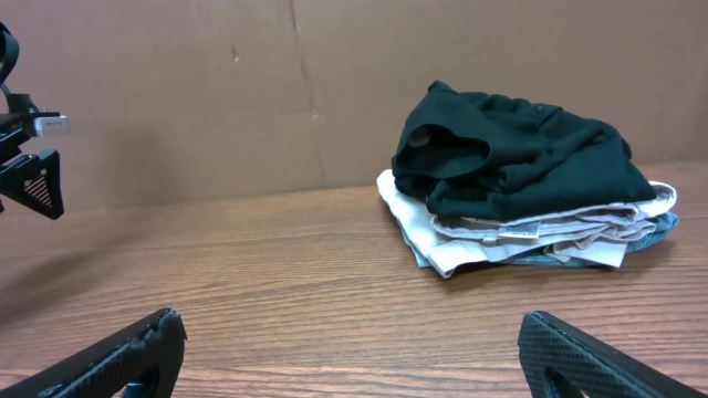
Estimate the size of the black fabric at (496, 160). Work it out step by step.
True size ~ 24.0 cm
Opposite edges: (400, 140), (654, 193)
Size in the image = sqrt((654 - 400)**2 + (193 - 140)**2) = 259 px
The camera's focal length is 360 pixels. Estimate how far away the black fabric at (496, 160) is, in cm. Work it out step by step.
Depth = focal length * true size / size in the image = 360 * 24.0 / 259 = 33.4 cm
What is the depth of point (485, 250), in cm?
37.3
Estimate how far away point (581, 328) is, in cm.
30.5
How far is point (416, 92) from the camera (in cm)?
56.9
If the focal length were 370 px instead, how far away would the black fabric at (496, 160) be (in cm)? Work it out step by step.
Depth = focal length * true size / size in the image = 370 * 24.0 / 259 = 34.3 cm
